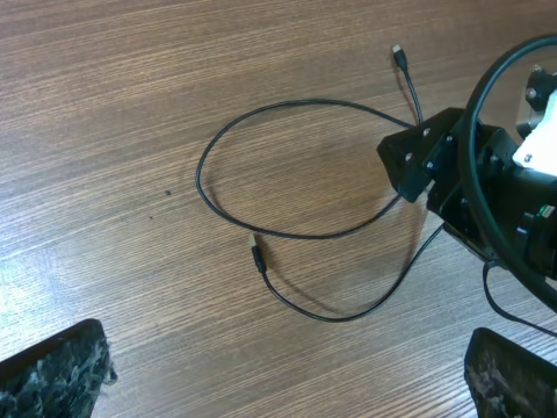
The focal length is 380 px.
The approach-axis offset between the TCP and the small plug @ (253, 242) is 0.219 m.
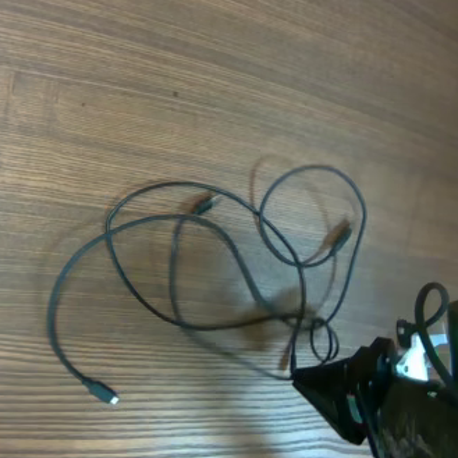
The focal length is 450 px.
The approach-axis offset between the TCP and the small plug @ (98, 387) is 0.245 m.
